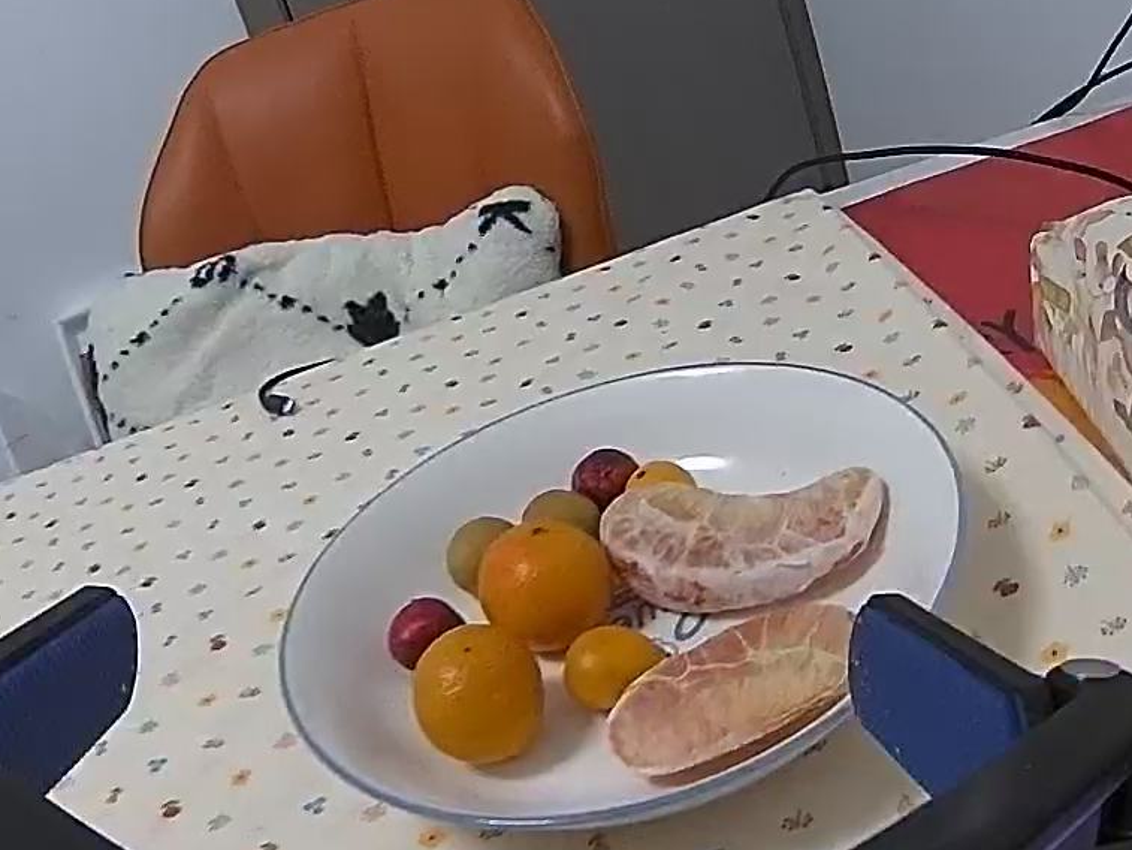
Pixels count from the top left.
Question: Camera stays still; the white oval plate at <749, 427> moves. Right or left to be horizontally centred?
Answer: left

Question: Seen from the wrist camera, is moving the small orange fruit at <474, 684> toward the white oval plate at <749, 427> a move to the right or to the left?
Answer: right

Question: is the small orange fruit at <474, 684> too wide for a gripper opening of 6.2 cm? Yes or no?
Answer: no

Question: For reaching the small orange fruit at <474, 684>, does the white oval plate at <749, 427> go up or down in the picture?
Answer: down

